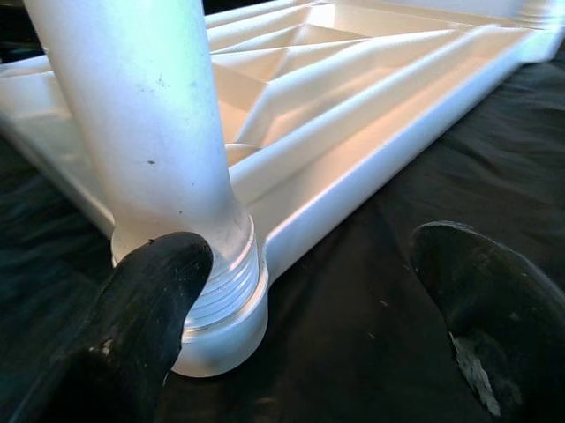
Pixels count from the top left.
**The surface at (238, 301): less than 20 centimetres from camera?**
Yes

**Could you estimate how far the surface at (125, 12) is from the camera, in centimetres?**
7.1 centimetres

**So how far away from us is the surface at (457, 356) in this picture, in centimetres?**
7.7 centimetres

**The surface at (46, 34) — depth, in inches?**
2.9 inches

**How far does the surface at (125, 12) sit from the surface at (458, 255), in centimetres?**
8.8 centimetres

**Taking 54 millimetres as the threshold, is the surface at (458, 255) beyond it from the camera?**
Yes

